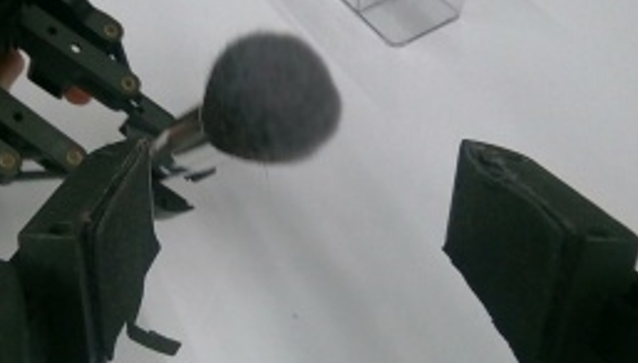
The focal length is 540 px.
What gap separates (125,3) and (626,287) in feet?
1.280

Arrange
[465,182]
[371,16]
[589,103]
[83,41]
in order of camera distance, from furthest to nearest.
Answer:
1. [371,16]
2. [589,103]
3. [83,41]
4. [465,182]

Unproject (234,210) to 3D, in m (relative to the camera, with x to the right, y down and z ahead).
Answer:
(-0.048, 0.016, 0.298)

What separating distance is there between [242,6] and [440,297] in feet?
0.801

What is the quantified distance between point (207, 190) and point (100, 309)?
0.766ft

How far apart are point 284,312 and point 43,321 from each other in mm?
205

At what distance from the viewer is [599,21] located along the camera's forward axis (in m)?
0.375

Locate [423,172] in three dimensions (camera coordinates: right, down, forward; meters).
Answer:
(0.058, -0.005, 0.312)

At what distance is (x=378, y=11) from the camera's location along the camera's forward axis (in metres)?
0.354

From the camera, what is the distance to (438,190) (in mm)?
306

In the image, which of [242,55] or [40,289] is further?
[242,55]

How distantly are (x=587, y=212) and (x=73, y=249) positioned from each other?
0.072 meters

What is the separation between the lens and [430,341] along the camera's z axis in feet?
0.861

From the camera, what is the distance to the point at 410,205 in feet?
0.986

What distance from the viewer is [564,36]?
0.368m

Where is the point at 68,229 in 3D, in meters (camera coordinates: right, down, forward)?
(-0.034, 0.007, 0.069)

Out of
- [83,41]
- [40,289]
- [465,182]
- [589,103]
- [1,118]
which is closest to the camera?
[40,289]

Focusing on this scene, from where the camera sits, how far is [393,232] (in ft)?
0.958

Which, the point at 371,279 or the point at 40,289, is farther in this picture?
the point at 371,279

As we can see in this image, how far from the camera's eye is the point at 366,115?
0.333 metres

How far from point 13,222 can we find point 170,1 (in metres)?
0.197

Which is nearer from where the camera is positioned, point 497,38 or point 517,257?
point 517,257

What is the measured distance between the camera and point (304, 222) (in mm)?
294
